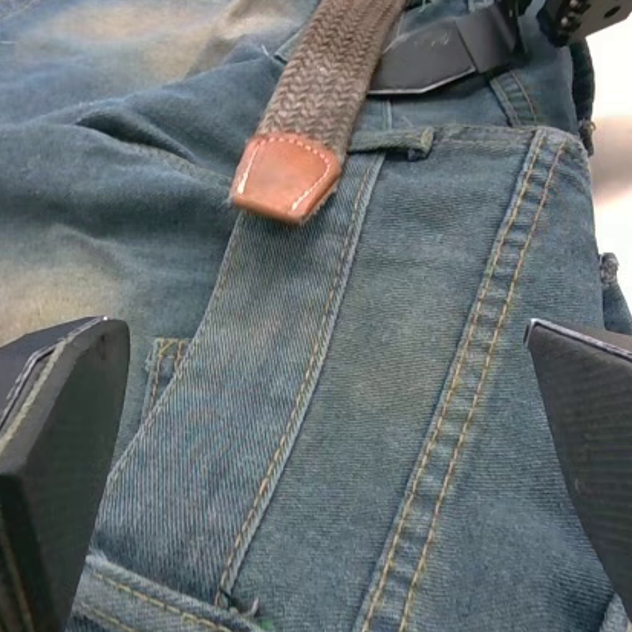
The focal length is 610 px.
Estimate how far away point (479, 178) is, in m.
0.208
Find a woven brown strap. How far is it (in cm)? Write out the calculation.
Pixel: (289, 170)
Opposite edges: (282, 78), (359, 108)
Size in the image = sqrt((359 - 282)^2 + (108 - 78)^2) = 83 px
Physical size ≈ 3.1 cm
Depth = focal length * physical size / size in the image = 610 * 3.1 / 83 = 22.8 cm
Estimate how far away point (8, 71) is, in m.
0.310
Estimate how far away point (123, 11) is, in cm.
33.4
